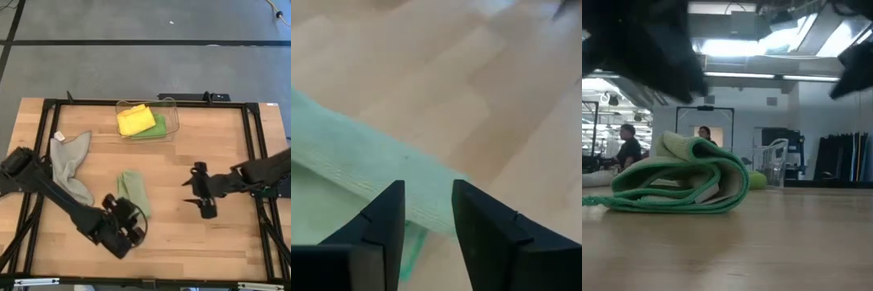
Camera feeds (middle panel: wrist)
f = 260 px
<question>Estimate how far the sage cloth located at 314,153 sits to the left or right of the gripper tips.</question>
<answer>From here, 7.4 cm to the left.</answer>
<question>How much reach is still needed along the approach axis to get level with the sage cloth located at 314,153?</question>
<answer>The sage cloth located at 314,153: 8.2 cm.</answer>
